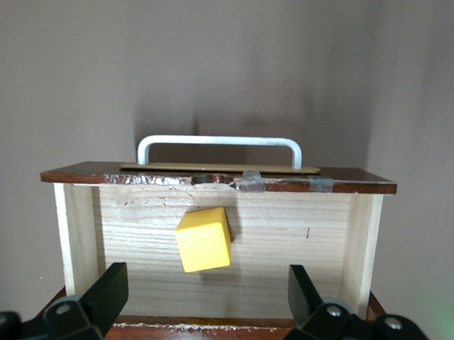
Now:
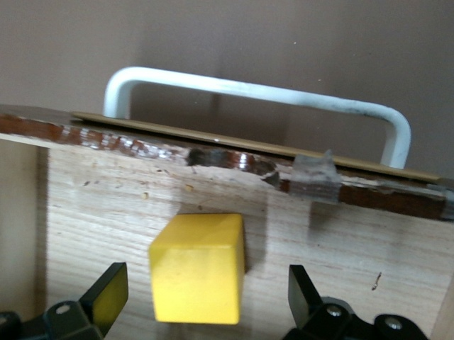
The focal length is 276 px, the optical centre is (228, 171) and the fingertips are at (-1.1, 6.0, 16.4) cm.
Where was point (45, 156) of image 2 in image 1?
[97, 191]
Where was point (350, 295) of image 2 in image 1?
[295, 244]
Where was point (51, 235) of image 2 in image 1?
[106, 240]
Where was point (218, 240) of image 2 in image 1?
[211, 222]
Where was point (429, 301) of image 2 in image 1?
[338, 238]
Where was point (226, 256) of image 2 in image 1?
[217, 229]
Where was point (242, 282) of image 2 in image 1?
[230, 247]
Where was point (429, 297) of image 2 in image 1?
[338, 236]
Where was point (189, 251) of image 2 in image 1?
[196, 232]
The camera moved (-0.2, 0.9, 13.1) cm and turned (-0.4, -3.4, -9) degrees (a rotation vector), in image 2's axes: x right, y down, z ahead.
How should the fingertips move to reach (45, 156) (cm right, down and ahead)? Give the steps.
In image 1: (97, 191)
Lens distortion: small
Corrected for the turn = (97, 191) rotated by (0.4, 3.4, 9) degrees = (115, 170)
Disparity in x = 115 - 45 = 70 px
Pixels from centre = 115 - 228 = -113 px
Depth = (focal length * move right - pixels from centre * move ahead) / disparity = (276 * (-0.2) - (-113) * 13.1) / 70 = (-55.2 - (-1480.3)) / 70 = 1425.1 / 70 = 20.4 cm
Right of the camera: about -13.8 cm
Down from the camera: about -1.1 cm
Offset = (right, down, depth) - fingertips = (-13.8, -1.1, 20.4) - (-1.1, 6.0, 16.4) = (-12.7, -7.1, 4.0) cm
If I closed now, would that point be between the fingertips? no
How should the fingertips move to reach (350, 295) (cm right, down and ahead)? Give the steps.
In image 1: (295, 244)
Lens distortion: small
Corrected for the turn = (295, 244) rotated by (0.4, 3.4, 9) degrees = (300, 254)
Disparity in x = 300 - 350 = -50 px
Pixels from centre = 300 - 228 = 72 px
Depth = (focal length * move right - pixels from centre * move ahead) / disparity = (276 * (-0.2) - 72 * 13.1) / (-50) = (-55.2 - 943.2) / (-50) = -998.4 / (-50) = 20.0 cm
Right of the camera: about 9.0 cm
Down from the camera: about 9.2 cm
Offset = (right, down, depth) - fingertips = (9.0, 9.2, 20.0) - (-1.1, 6.0, 16.4) = (10.1, 3.2, 3.6) cm
If I closed now, would that point be between the fingertips? no
